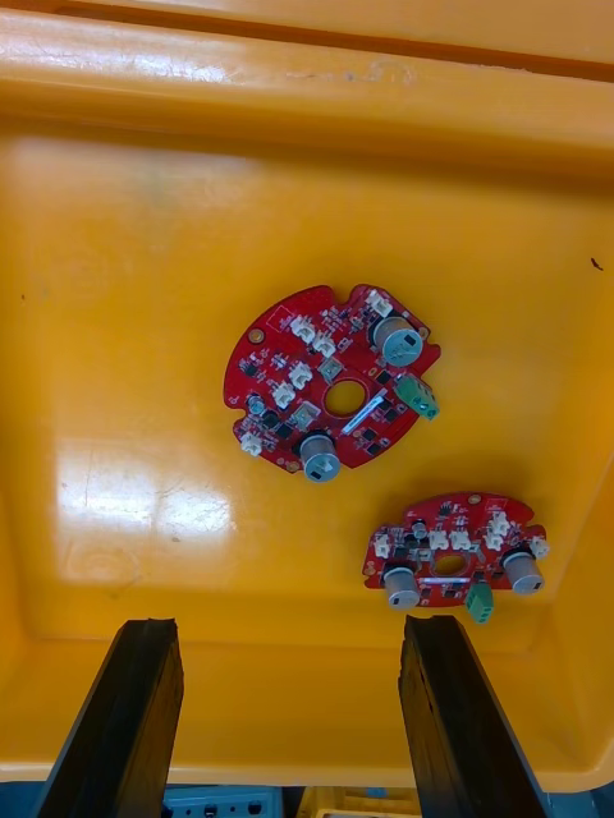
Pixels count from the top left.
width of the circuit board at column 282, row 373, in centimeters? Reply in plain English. The real width of the circuit board at column 282, row 373 is roughly 8.4 centimeters.
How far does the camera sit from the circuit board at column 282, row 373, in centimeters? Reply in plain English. The z-distance from the camera to the circuit board at column 282, row 373 is 21.0 centimeters.
